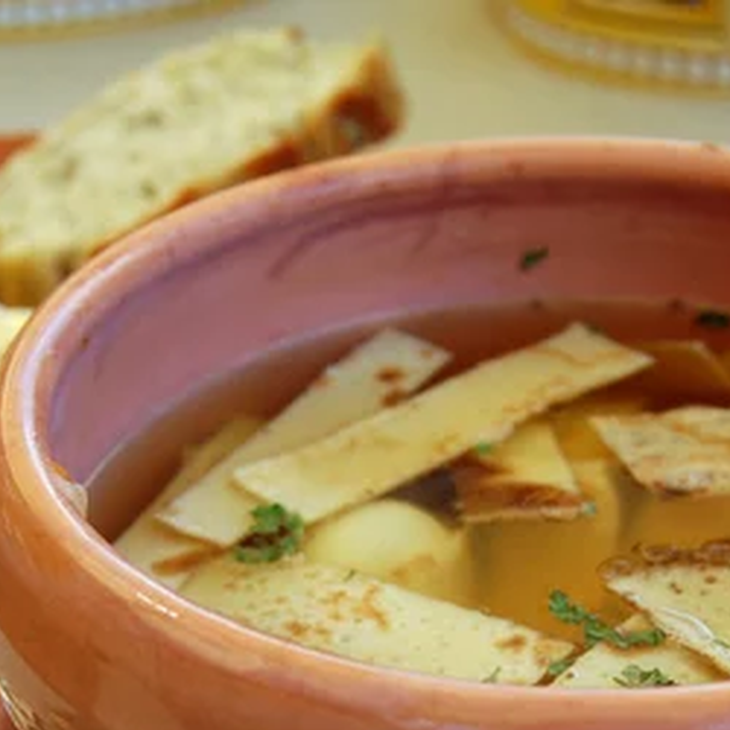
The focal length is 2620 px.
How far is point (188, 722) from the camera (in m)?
0.287
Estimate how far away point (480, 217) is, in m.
0.388
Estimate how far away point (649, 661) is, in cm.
32.8
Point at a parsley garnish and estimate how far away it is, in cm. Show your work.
Position in the image: (597, 626)
Edge pixels: (547, 602), (655, 646)
Apparent size = sqrt((655 - 547)^2 + (646 - 602)^2) = 117 px
True size ≈ 1.6 cm
Distance from the camera = focal length * true size / apparent size = 2620 * 1.6 / 117 = 35.8 cm
